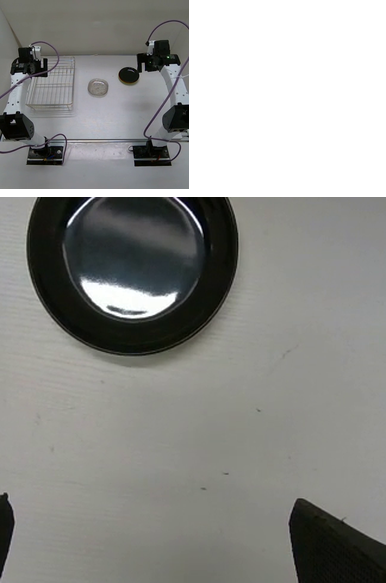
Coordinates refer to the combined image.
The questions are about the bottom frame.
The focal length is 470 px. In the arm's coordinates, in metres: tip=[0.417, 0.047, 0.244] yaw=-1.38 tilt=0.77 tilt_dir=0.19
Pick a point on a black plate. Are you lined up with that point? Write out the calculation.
Black plate: at (135, 253)
Where the gripper would land if it went straight down: (161, 443)
Gap right in the picture ~ -0.020 m
Gap up in the picture ~ 0.141 m
Picture right, in the arm's axes = (cos(yaw), sin(yaw)) = (cos(-1.38), sin(-1.38)) = (0.190, -0.982)
Picture up, in the arm's axes = (-sin(yaw), cos(yaw)) = (0.982, 0.190)
Move = gap right * picture right + gap up * picture up = -0.020 * (0.190, -0.982) + 0.141 * (0.982, 0.190) = (0.135, 0.046) m
New position = tip + move = (0.417, 0.047) + (0.135, 0.046) = (0.552, 0.093) m
Length of the move = sqrt(0.135**2 + 0.046**2) = 0.143 m
Lined up (within 0.02 m)? 0.143 >= 0.02, so no
